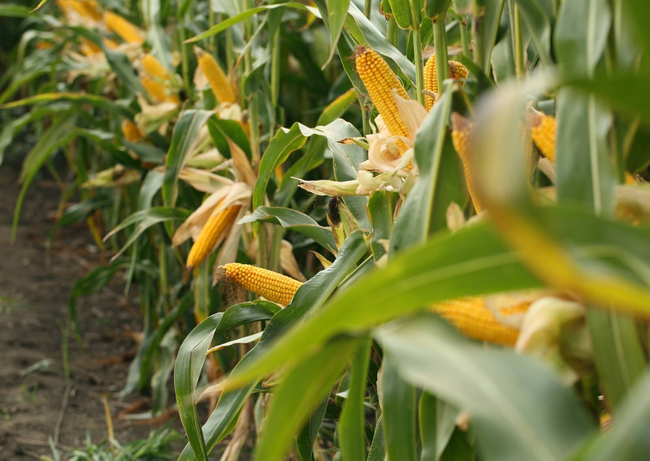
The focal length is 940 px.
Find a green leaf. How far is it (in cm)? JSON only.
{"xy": [402, 292], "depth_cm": 88.1}
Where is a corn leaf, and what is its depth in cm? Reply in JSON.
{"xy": [294, 224], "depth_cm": 171.6}
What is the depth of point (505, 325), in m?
1.011
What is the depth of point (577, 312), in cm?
98.1
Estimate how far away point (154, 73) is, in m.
2.514
